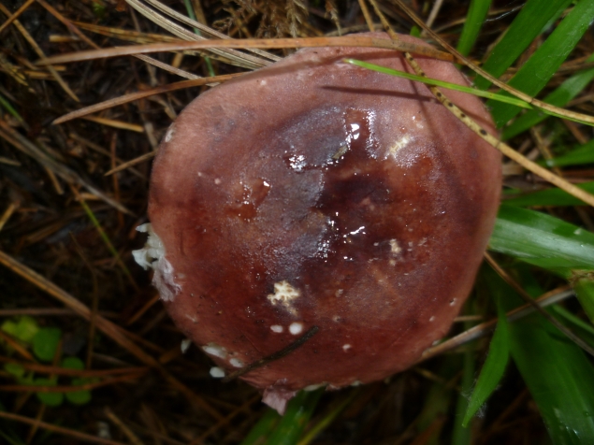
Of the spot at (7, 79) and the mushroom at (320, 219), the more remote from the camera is the spot at (7, 79).
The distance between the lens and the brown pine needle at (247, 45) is 13.3 cm.
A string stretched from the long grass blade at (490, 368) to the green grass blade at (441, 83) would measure 6.7 cm.
